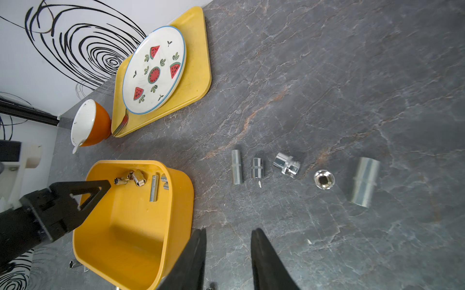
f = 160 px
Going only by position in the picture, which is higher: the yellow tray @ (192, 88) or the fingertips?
The yellow tray @ (192, 88)
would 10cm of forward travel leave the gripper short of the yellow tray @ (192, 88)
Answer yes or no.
Yes
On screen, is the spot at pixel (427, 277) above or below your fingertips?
Below
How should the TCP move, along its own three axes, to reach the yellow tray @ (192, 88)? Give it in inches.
Left: 2.8in, up: 1.5in, forward: 10.8in
